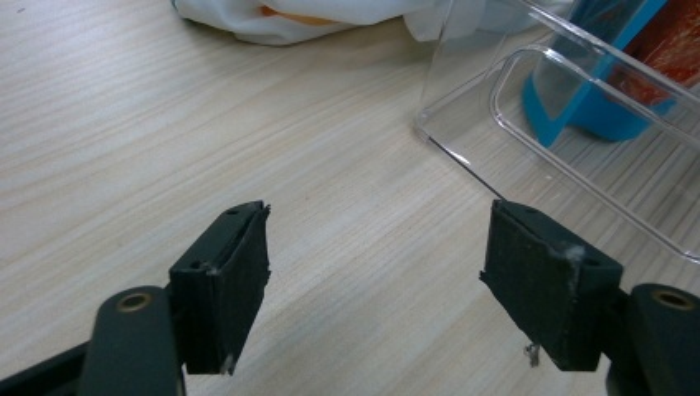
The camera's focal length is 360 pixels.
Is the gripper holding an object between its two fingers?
No, nothing is held.
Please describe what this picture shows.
The picture shows two black gripper fingers held apart over a pale wood-grain surface, with a clear plastic container holding a blue and red item at the upper right and a white item partly visible at the top.
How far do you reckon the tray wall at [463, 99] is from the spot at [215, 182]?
13.7 cm
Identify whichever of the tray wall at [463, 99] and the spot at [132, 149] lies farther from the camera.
the tray wall at [463, 99]
